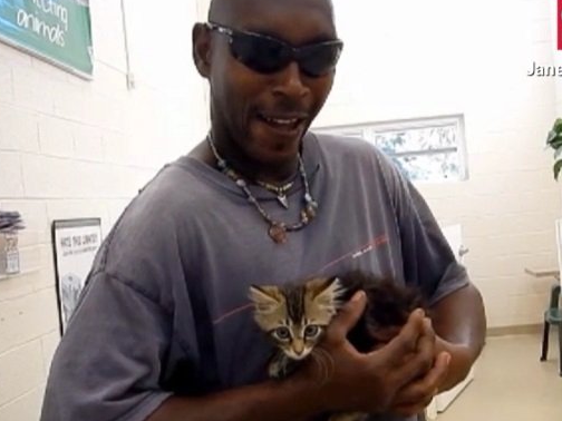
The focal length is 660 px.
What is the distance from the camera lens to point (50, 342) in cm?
306

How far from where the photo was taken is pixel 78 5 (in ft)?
11.9

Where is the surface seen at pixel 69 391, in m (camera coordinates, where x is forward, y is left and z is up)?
(0.77, 0.24, -0.21)

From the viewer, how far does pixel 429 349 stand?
884 mm

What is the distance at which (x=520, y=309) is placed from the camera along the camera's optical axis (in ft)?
22.1

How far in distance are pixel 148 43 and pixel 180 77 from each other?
0.77 meters

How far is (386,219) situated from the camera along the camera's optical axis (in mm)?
1060

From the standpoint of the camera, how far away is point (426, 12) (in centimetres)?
678

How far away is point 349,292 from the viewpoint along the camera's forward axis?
0.92m

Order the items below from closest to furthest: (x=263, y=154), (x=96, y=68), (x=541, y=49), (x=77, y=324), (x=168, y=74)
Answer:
(x=77, y=324), (x=263, y=154), (x=96, y=68), (x=168, y=74), (x=541, y=49)

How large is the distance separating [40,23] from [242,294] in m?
2.71

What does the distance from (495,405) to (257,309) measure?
4102mm

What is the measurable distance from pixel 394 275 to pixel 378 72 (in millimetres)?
6124

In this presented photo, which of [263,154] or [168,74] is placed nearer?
[263,154]

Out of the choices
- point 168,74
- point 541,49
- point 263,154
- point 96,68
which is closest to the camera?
point 263,154

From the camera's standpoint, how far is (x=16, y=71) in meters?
2.93

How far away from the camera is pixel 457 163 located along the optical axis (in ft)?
22.7

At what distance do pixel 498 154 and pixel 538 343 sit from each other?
195 cm

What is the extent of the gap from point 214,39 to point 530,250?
20.9 feet

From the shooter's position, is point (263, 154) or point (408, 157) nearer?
point (263, 154)

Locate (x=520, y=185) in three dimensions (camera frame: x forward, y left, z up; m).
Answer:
(6.72, -2.47, 0.26)

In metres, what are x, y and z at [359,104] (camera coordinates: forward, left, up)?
(6.97, -0.83, 1.13)
